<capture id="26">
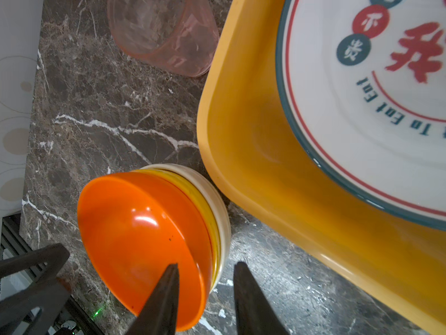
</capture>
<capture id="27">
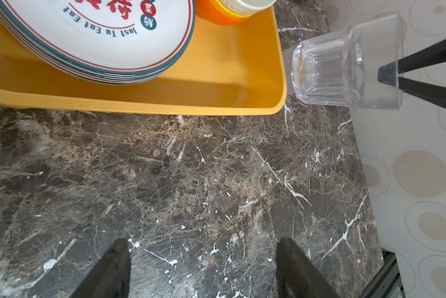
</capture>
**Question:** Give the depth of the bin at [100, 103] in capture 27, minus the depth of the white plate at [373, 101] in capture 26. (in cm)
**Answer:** 6.0 cm

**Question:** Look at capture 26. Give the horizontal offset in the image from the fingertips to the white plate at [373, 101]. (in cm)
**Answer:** right: 10.9 cm

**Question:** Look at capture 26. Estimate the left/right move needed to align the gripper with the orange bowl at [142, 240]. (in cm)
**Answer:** left: 5.9 cm

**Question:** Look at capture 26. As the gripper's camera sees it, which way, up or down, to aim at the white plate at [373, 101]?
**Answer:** up

